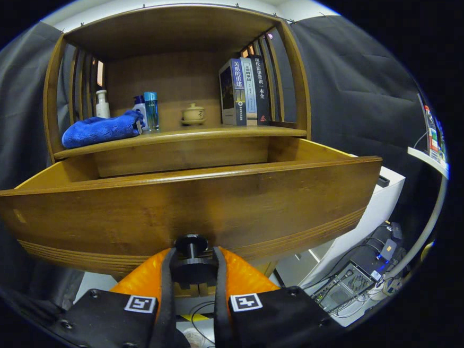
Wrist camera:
### Find the depth of pixel (x=306, y=262). Give it in cm.
55.7 cm

### Find the depth of the knob at (x=191, y=245). Give it in cm.
13.2 cm

### Find the depth of pixel (x=239, y=222). Give it in cm.
14.7 cm

### Find the depth of pixel (x=332, y=217). Give it in cm.
18.9 cm

### Find the depth of pixel (x=245, y=147). Give it in cm.
46.3 cm

### Find the depth of pixel (x=155, y=138). Give it in cm.
28.2 cm

### Depth estimate for pixel (x=217, y=150), please. Give it in cm.
44.3 cm

